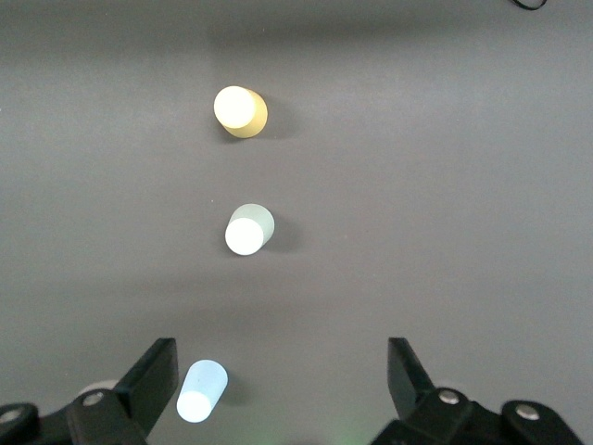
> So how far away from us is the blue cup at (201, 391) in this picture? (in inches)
23.0 in
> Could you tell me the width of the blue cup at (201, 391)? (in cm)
6.6 cm
